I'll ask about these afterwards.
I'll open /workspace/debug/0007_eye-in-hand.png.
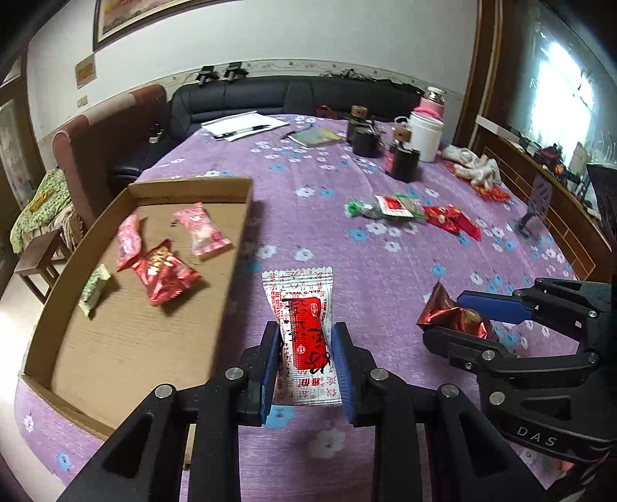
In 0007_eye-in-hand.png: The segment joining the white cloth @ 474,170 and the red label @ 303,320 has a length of 55cm.
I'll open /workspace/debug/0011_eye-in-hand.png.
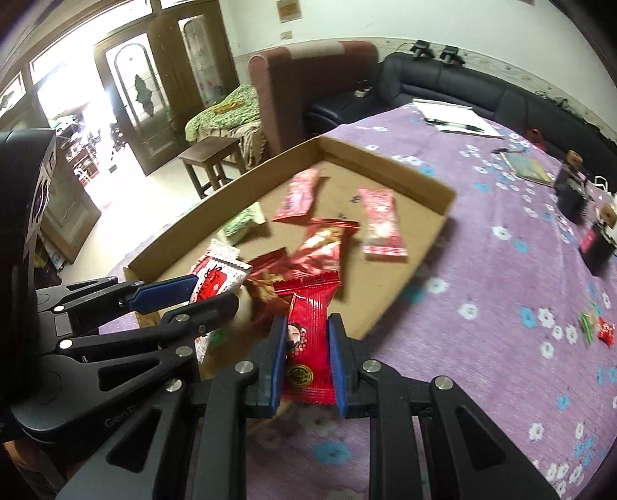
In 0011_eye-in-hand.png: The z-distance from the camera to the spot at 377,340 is 17cm.
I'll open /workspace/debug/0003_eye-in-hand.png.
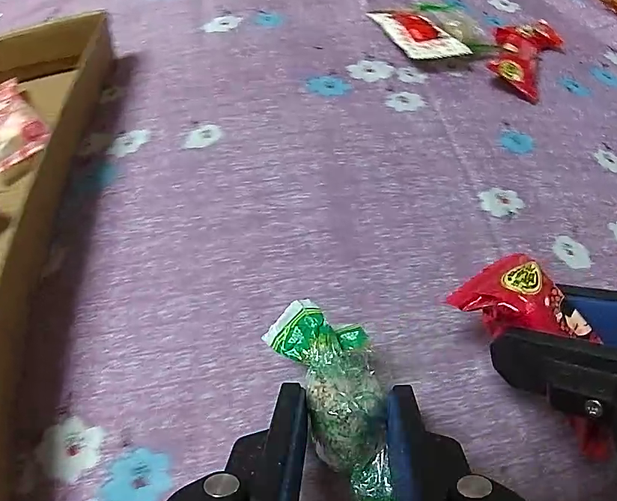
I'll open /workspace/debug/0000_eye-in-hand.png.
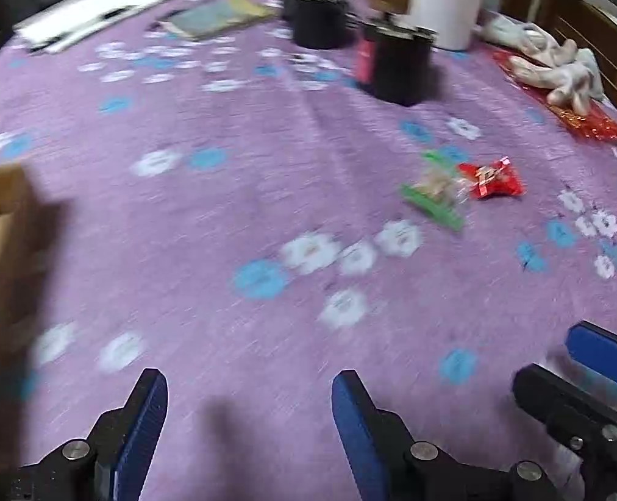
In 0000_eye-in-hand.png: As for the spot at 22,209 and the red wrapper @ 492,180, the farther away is the red wrapper @ 492,180.
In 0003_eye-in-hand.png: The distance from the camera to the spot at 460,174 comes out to 20cm.
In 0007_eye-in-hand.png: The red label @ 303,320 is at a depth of 12cm.
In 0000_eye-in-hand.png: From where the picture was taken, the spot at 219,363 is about 15cm away.
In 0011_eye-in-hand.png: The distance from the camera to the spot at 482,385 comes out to 13cm.
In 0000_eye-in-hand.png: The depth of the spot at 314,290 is 18cm.
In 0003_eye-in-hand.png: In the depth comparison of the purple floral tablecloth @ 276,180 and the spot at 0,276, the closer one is the spot at 0,276.
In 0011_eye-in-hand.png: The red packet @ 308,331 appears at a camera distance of 11cm.
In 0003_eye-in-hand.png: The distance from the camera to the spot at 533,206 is 19cm.
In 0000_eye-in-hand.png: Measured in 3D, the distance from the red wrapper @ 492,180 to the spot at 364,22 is 15cm.
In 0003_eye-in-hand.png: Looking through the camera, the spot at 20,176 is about 20cm away.
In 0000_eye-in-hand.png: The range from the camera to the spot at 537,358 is 17cm.
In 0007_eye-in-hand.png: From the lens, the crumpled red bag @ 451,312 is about 12cm away.
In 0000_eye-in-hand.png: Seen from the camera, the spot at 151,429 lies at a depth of 9cm.
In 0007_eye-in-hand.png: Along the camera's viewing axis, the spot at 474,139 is 113cm out.
